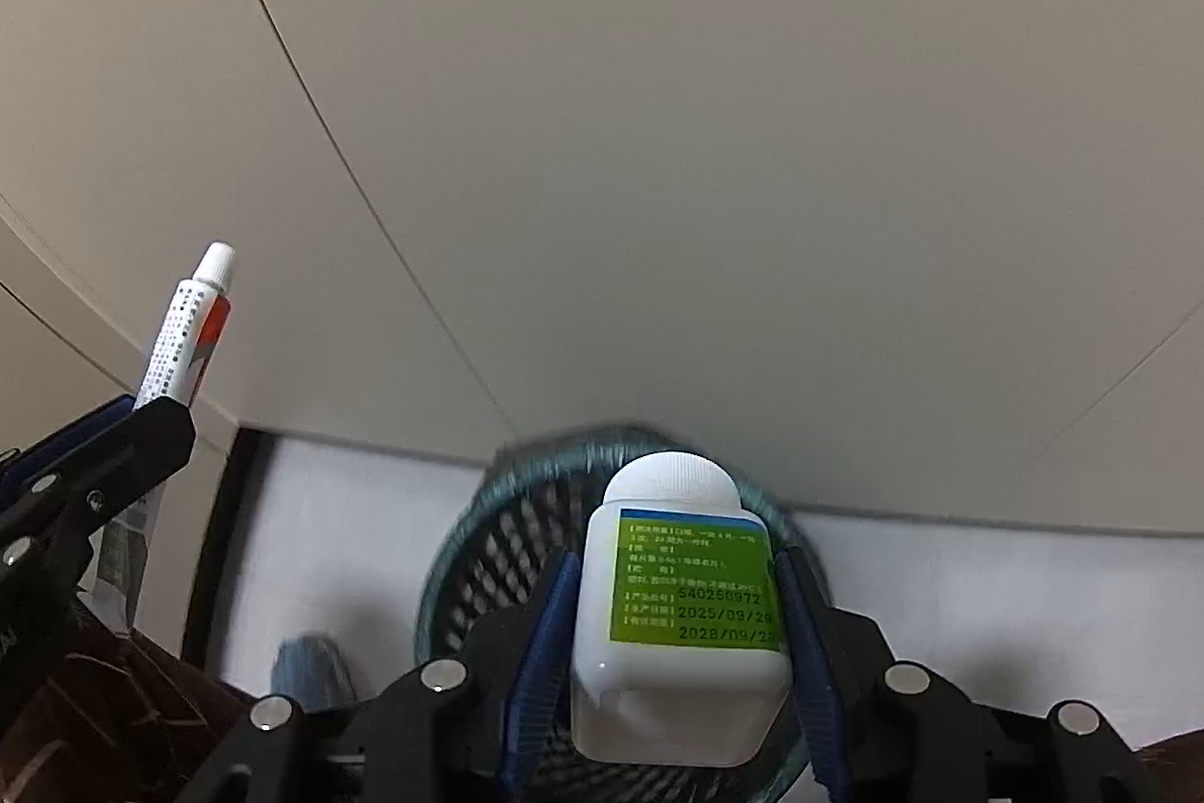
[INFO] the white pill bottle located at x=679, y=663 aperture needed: 37 millimetres
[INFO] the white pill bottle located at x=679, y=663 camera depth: 95 millimetres
